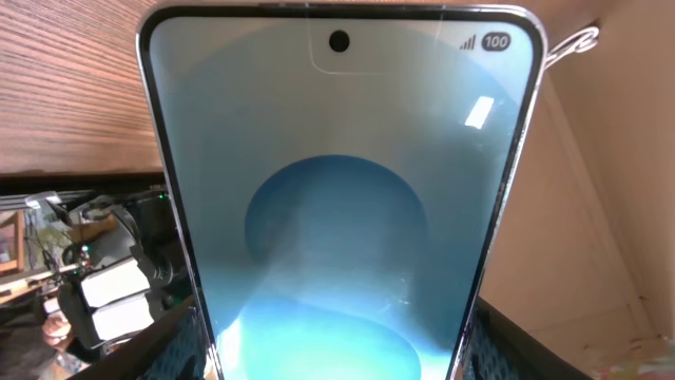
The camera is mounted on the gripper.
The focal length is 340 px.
Tell me whether the phone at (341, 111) is above or below the gripper axis in the wrist view, and how far. (in centimeters) Reply in plain English.
Seen from the wrist camera, the phone sits off the gripper axis vertically, at 5.7 centimeters up.

